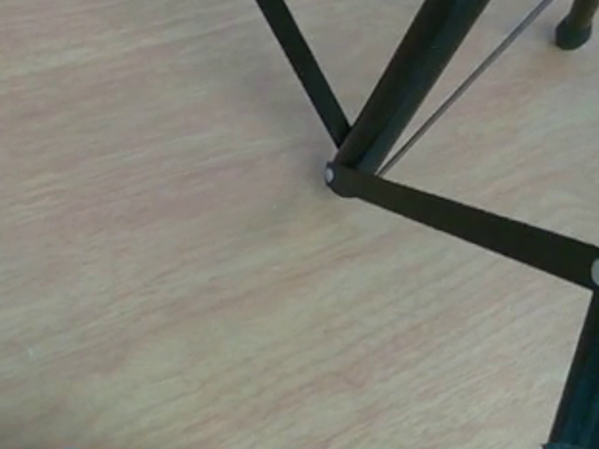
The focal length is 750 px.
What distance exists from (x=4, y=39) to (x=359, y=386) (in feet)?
0.752

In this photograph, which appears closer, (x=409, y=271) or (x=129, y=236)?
(x=129, y=236)

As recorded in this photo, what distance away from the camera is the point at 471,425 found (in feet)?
1.026

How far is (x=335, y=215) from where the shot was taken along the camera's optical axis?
34.9 cm

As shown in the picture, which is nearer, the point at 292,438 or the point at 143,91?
the point at 292,438

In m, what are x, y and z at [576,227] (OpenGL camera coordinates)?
(0.133, -0.001, -0.392)

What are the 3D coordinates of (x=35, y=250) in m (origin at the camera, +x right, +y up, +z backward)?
(-0.106, -0.011, -0.291)

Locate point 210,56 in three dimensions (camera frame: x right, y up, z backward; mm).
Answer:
(-46, 85, -381)

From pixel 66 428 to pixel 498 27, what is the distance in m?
0.342

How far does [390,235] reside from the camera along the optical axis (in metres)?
0.353

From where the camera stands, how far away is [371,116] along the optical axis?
298 millimetres

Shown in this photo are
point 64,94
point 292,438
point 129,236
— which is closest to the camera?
point 292,438

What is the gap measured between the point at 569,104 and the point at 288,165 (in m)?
0.179

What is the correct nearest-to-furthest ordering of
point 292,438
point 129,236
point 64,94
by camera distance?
point 292,438
point 129,236
point 64,94

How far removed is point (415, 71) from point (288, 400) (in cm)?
13.0

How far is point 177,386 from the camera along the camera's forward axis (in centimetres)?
28.0

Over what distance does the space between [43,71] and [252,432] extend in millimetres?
192

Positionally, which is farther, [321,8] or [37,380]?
[321,8]

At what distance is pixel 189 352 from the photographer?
290 mm

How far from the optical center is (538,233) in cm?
21.5

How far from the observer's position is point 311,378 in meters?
0.301

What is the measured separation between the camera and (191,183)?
1.095ft

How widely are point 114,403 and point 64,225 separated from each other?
79 mm
